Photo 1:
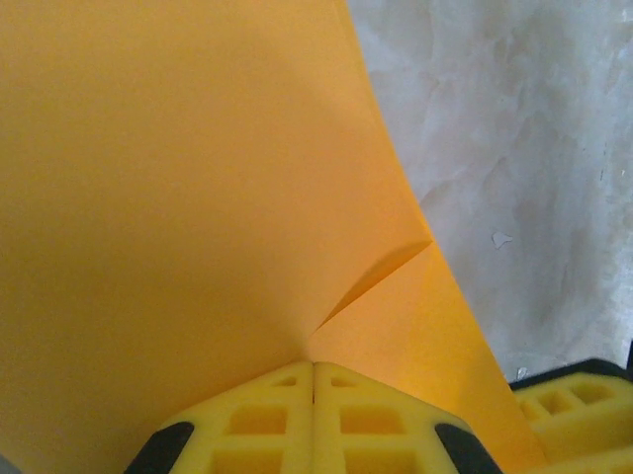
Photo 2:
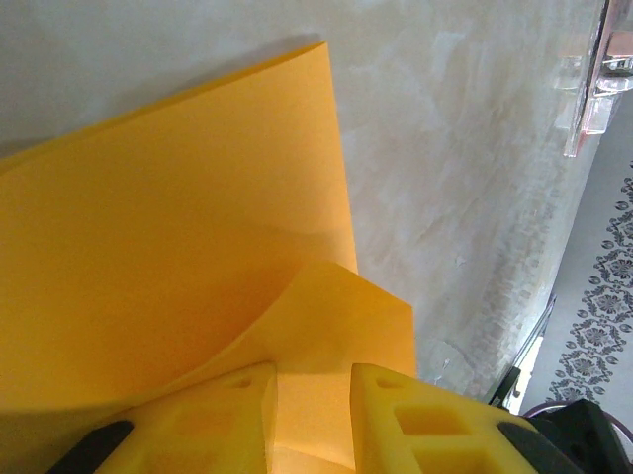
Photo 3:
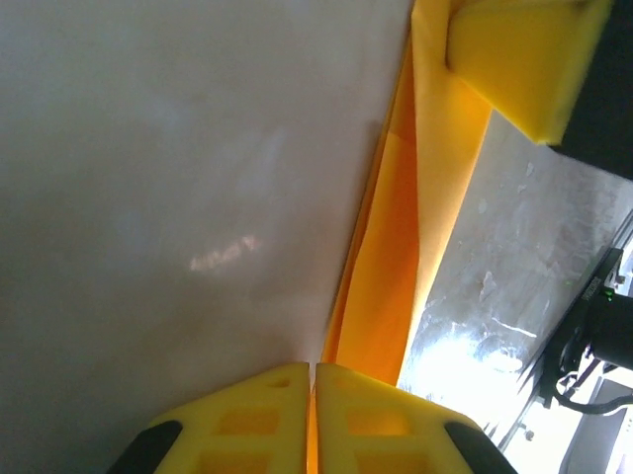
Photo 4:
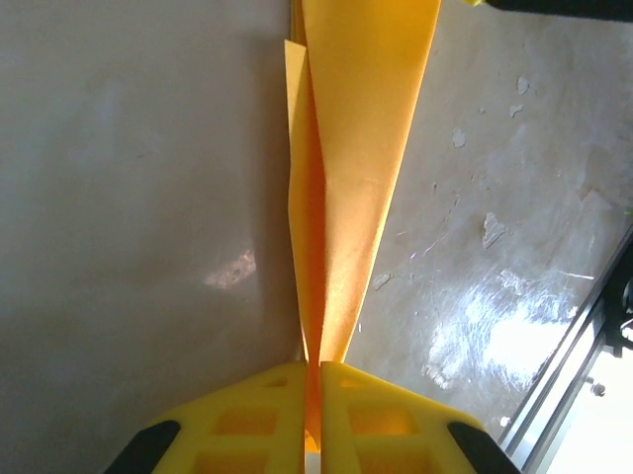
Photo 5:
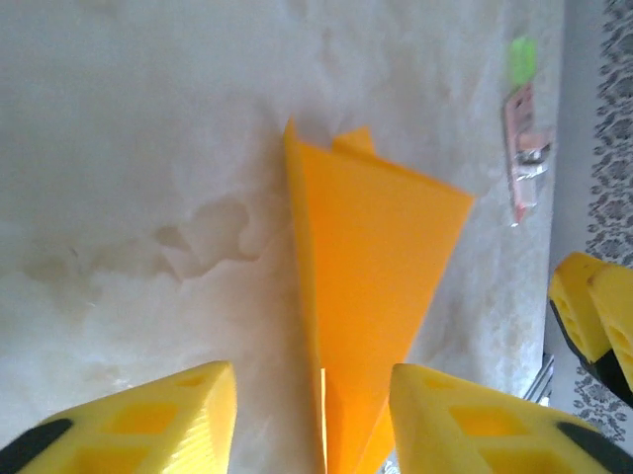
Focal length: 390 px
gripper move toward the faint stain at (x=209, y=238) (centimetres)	left by 3.9, up by 0.9, forward by 6.1
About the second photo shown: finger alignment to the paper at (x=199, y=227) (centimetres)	left by 2.0, up by 4.5
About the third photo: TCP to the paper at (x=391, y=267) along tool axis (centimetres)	2.5
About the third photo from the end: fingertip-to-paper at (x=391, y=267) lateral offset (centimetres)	right by 2.1
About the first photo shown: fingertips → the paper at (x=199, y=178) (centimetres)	5.5
